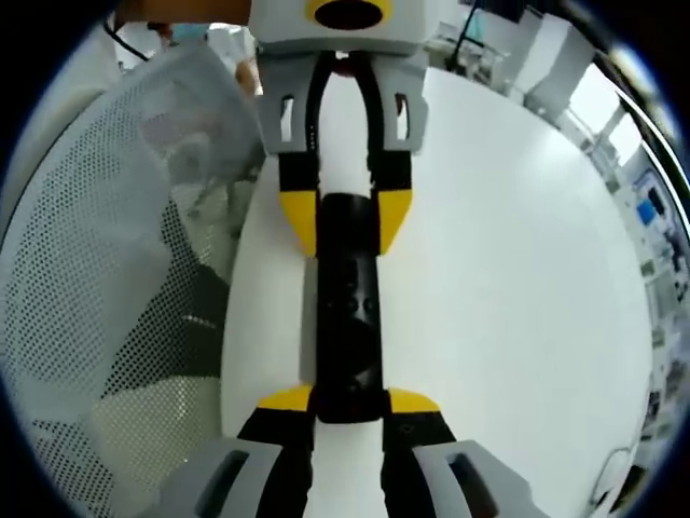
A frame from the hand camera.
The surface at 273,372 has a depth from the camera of 14.4 cm.
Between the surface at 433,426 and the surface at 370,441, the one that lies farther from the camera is the surface at 370,441.
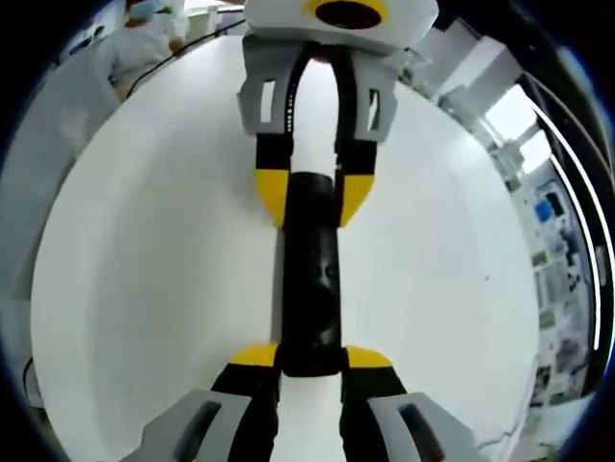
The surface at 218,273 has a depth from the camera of 14.4 cm.
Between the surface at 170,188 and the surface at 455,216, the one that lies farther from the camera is the surface at 455,216.
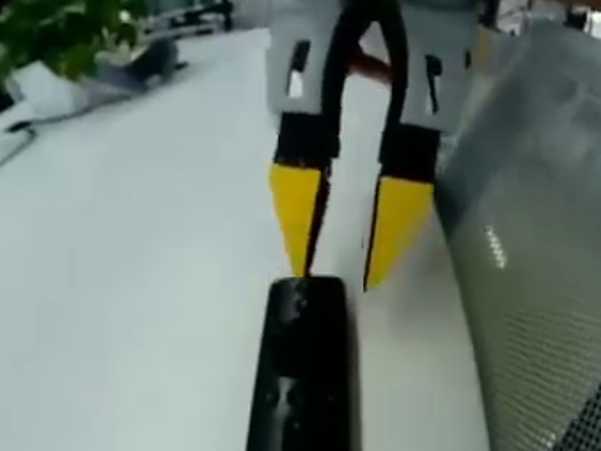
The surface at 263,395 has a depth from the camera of 12.4 cm.
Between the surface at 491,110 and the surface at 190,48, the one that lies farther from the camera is the surface at 190,48.
